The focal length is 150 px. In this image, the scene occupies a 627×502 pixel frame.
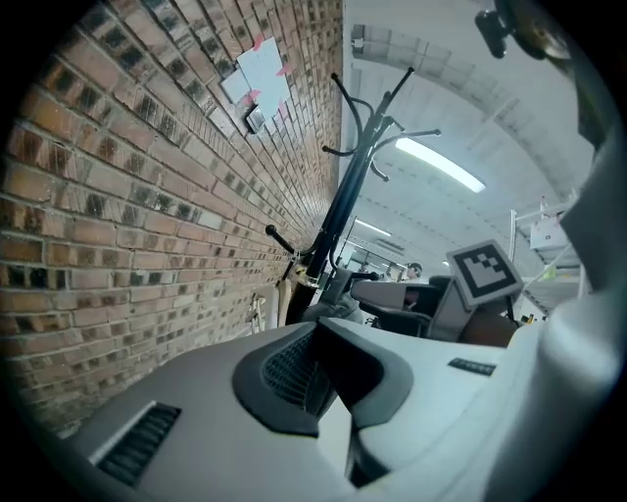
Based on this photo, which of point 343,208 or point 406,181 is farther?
point 406,181

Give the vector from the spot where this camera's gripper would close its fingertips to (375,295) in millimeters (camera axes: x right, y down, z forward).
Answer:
(62, -1, 49)

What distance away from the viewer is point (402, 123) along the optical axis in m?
1.223

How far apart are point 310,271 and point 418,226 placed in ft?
12.996

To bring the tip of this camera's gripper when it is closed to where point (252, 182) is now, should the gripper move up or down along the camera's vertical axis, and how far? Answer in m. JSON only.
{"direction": "up", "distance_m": 0.358}

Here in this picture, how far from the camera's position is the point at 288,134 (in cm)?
65.7

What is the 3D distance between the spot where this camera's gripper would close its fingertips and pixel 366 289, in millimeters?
81

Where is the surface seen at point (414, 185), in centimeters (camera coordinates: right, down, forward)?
(170.8, -109.3, 212.0)

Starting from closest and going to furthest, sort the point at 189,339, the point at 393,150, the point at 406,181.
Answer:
the point at 189,339 → the point at 393,150 → the point at 406,181

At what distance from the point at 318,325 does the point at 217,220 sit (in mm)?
591

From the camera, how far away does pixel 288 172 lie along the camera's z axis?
0.855 m

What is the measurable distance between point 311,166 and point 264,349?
128.0 cm

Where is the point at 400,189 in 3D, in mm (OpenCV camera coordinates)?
(1590, -1119, 2413)

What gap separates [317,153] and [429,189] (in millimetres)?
2105

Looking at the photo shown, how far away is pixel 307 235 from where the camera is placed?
2.048 m

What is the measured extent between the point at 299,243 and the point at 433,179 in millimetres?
2249

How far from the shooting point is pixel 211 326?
0.711m

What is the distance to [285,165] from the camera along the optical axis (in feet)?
2.572

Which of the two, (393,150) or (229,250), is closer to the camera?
(229,250)

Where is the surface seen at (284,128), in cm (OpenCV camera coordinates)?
(-14.8, -60.0, 60.5)

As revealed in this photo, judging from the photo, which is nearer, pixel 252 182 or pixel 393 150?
pixel 252 182

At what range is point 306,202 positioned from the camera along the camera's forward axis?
4.648 feet

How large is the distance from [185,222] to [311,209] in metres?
1.389

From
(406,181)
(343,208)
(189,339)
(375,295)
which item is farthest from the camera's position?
(406,181)

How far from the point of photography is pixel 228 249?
0.655 metres

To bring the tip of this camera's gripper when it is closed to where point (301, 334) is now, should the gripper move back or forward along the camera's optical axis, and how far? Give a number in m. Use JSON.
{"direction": "back", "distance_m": 0.020}

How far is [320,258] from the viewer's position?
0.335 metres
